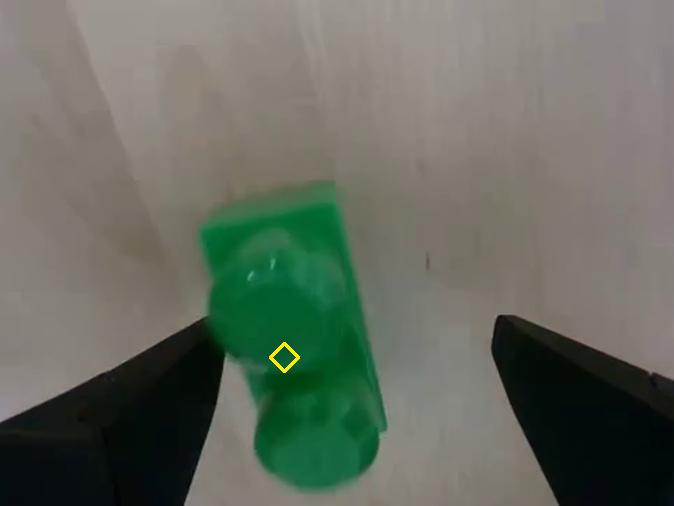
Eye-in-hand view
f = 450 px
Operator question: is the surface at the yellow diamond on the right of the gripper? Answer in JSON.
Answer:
{"estimate": false}
